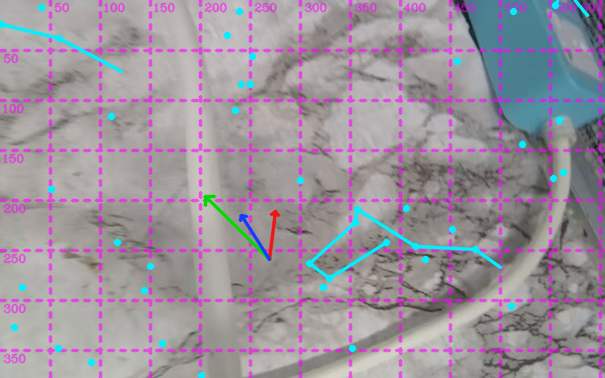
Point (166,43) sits 0.226 m from the camera.
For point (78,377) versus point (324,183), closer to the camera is point (78,377).
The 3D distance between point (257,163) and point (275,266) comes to 0.050 m.
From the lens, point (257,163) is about 0.216 m away.
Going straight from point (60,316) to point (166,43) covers 0.142 m.
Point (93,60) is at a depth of 0.214 m.
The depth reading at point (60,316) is 0.172 m.
